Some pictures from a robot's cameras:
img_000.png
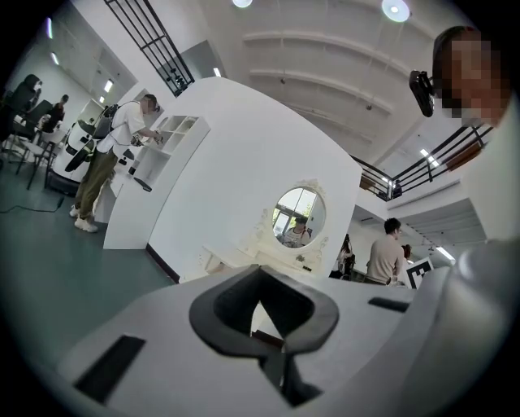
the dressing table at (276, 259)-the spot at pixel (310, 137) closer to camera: The dressing table at (276, 259).
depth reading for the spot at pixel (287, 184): 1.15 m.
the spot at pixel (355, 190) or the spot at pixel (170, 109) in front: The spot at pixel (355, 190).
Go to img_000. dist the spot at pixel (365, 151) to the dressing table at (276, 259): 6.94 m.
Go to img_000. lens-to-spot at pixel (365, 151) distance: 4.49 m.
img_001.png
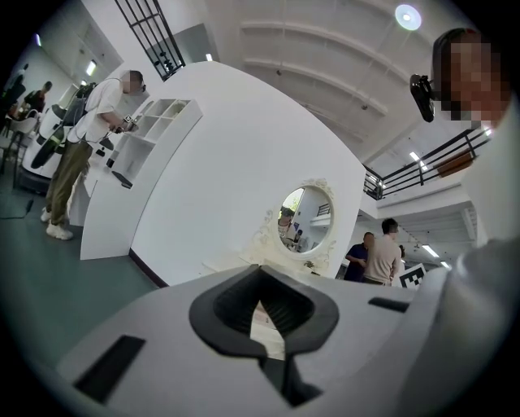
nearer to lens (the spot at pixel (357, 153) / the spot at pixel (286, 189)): The spot at pixel (286, 189).
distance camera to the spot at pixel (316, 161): 1.06 m.
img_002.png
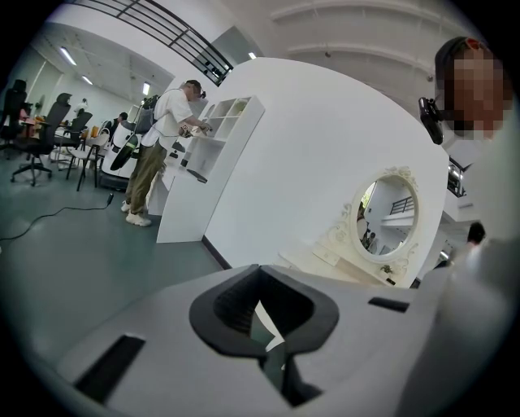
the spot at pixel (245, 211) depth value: 1.21 m.
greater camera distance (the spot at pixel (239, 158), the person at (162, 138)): The spot at pixel (239, 158).
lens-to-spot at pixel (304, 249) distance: 0.78 m.
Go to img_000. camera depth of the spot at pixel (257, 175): 1.22 m.
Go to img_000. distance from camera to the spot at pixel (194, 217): 1.22 m.
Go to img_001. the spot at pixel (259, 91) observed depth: 1.30 m.
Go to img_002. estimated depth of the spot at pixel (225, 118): 1.28 m.
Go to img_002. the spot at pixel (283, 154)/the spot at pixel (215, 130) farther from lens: The spot at pixel (215, 130).
